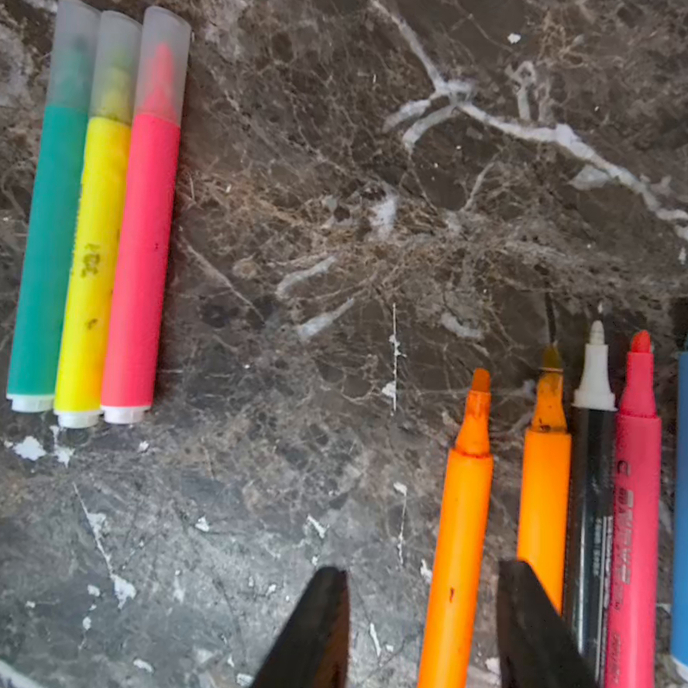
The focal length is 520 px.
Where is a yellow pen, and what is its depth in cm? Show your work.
Position in the image: (111, 111)
Opposite edges: (74, 426), (121, 14)
Span in the image = √((121 - 74)² + (426 - 14)²) = 415 px
Physical span ≈ 13.3 cm
Distance = focal length × physical span / span in the image = 520 × 13.3 / 415 = 16.7 cm
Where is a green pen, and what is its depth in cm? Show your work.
Position in the image: (75, 36)
Opposite edges: (27, 411), (81, 2)
Span in the image = √((81 - 27)² + (411 - 2)²) = 413 px
Physical span ≈ 13.3 cm
Distance = focal length × physical span / span in the image = 520 × 13.3 / 413 = 16.7 cm
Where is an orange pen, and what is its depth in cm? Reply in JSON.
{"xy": [467, 472], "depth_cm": 16.9}
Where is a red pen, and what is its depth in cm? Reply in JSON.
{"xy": [638, 424], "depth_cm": 16.8}
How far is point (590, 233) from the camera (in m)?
0.19
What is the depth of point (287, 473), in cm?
18.3
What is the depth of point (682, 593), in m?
0.17
